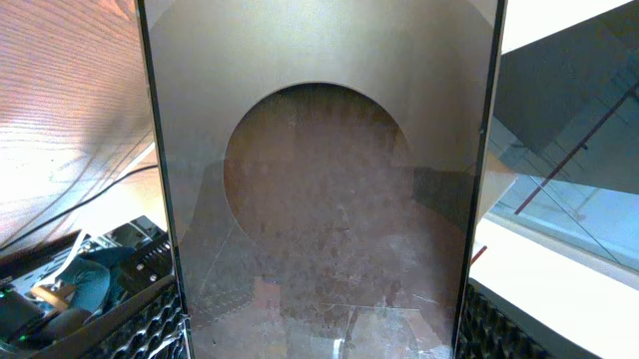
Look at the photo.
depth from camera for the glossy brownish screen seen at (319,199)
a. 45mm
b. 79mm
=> b. 79mm
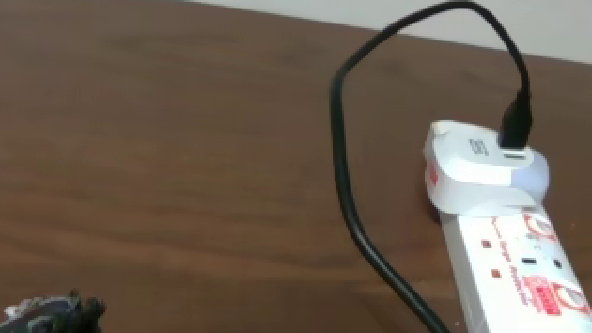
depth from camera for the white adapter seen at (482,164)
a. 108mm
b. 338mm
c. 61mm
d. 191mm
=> b. 338mm
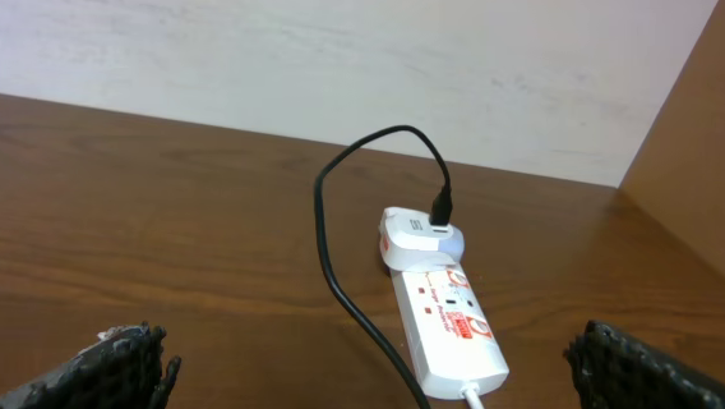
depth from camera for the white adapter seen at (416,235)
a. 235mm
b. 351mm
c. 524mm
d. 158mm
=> b. 351mm
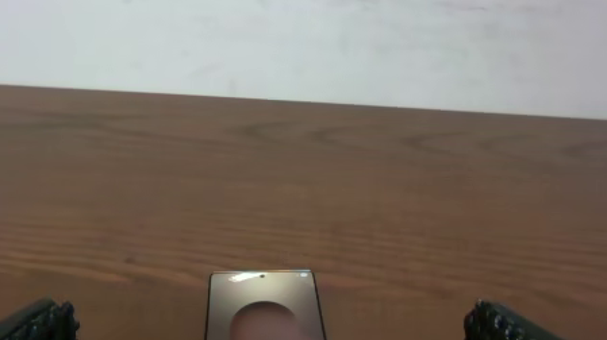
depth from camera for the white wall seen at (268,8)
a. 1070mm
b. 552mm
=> b. 552mm
